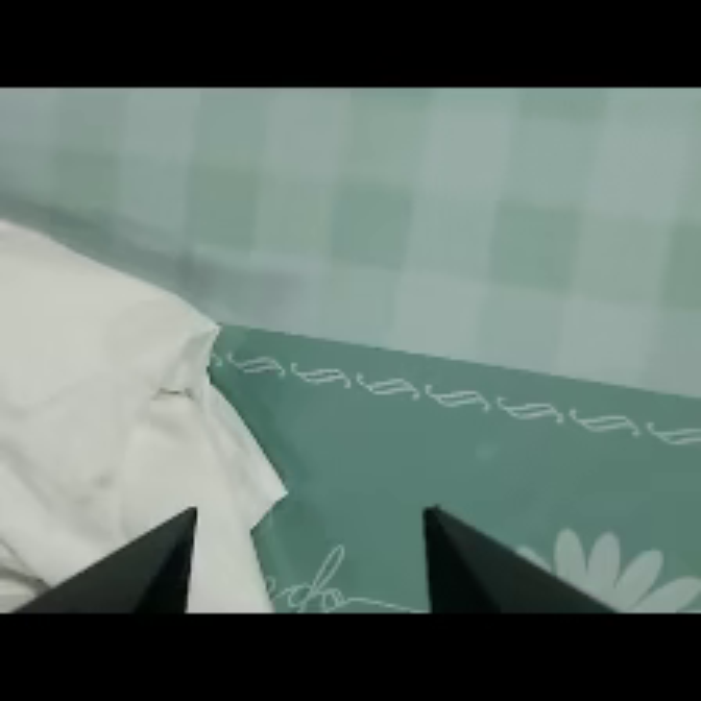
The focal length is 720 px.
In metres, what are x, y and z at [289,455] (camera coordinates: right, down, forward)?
(-0.008, 0.034, 0.377)

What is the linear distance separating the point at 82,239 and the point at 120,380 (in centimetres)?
8.7

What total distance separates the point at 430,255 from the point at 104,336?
0.169m

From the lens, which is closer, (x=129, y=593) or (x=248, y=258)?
(x=129, y=593)

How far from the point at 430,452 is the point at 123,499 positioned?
159 mm

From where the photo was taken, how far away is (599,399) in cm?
34.2

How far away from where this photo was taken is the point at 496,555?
0.527 feet

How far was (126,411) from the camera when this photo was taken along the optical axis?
1.208 feet

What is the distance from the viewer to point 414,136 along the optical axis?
0.350 meters

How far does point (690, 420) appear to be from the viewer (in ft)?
1.095

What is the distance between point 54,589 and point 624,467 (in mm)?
285

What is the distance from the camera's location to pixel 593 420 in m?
0.343

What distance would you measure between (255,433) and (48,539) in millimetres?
122

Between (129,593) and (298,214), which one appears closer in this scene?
(129,593)

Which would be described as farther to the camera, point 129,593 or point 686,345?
point 686,345

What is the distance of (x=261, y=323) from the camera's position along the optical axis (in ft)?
1.230

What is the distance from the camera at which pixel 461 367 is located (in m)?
0.355

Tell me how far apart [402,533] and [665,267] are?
178 millimetres

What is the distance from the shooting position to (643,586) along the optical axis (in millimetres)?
343

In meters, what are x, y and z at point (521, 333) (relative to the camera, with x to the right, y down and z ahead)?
(0.105, -0.027, 0.347)

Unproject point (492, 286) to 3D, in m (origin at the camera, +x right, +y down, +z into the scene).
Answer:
(0.092, -0.050, 0.348)
